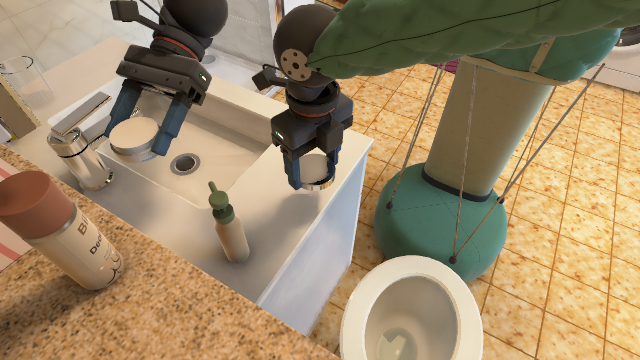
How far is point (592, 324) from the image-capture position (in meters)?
1.349

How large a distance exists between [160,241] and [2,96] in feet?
1.204

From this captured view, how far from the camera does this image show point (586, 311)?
1.381 meters

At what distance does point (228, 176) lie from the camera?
76.7 centimetres

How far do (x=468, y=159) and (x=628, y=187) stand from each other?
1.101 meters

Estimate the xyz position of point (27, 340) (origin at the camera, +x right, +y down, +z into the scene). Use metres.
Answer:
(-0.291, 0.160, 0.353)

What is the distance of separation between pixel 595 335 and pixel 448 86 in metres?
1.551

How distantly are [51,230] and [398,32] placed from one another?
34.2cm

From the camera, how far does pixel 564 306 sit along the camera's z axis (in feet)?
4.569

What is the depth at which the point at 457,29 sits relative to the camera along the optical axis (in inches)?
11.17

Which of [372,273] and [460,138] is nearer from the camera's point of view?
[372,273]

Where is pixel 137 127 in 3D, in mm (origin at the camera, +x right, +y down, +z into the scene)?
(-243, -70, 473)

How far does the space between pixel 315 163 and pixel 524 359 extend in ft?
4.005

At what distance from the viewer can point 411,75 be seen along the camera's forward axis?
2380 mm

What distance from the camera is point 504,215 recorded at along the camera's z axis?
141.1 cm

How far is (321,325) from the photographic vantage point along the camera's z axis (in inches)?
52.95

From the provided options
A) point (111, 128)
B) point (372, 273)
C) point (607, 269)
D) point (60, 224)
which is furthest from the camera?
point (607, 269)

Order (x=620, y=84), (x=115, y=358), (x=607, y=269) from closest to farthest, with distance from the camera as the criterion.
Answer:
1. (x=115, y=358)
2. (x=607, y=269)
3. (x=620, y=84)

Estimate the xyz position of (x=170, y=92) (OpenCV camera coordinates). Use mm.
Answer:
(-204, -119, 483)

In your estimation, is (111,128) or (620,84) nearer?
(111,128)

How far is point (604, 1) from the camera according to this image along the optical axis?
23.3cm

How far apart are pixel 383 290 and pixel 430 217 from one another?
0.493m

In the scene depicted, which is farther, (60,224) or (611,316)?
(611,316)
